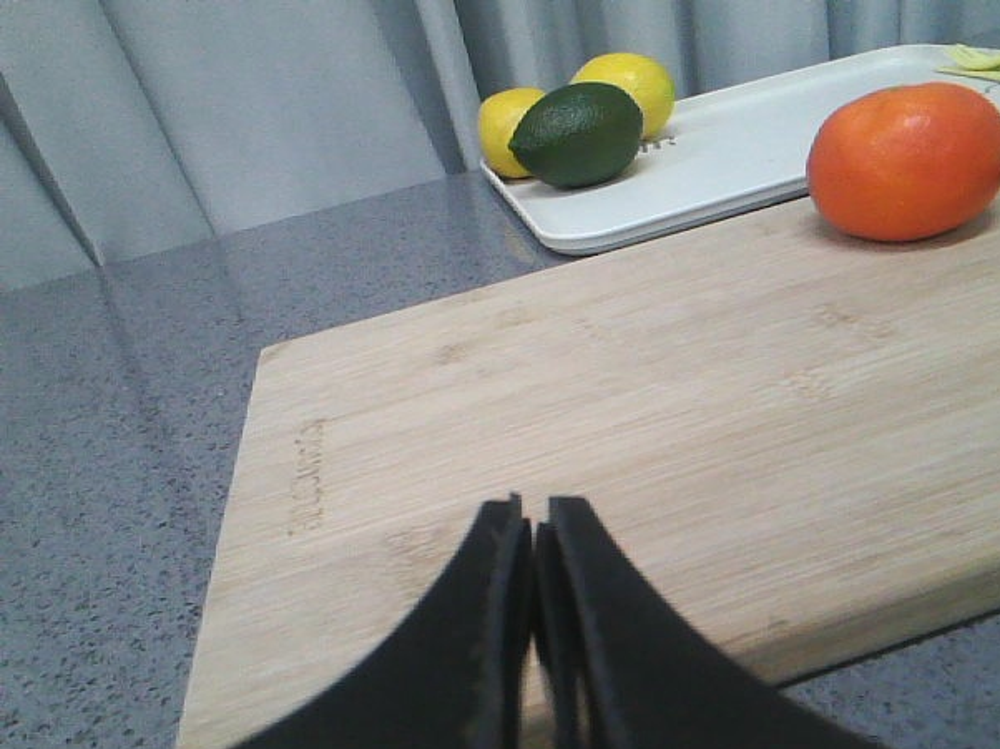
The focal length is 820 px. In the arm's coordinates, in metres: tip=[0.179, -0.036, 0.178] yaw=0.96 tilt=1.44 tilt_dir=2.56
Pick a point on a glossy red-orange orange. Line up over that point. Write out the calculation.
Glossy red-orange orange: pixel (906, 161)
Spot straight below the gripper: below the image
Gap right in the image ≈ 0.136 m
Gap up in the image ≈ 0.208 m
Image right, in the arm's axes = (cos(yaw), sin(yaw)) = (cos(0.96), sin(0.96)) = (0.574, 0.819)
Image up, in the arm's axes = (-sin(yaw), cos(yaw)) = (-0.819, 0.574)
Move = gap right × image right + gap up × image up = 0.136 × (0.574, 0.819) + 0.208 × (-0.819, 0.574) = (-0.092, 0.231) m
New position = tip + move = (0.179, -0.036) + (-0.092, 0.231) = (0.087, 0.195) m
Length of the move = √((-0.092)² + 0.231²) = 0.249 m
Lined up before the move (within 0.02 m)? 0.249 ≥ 0.02, so no
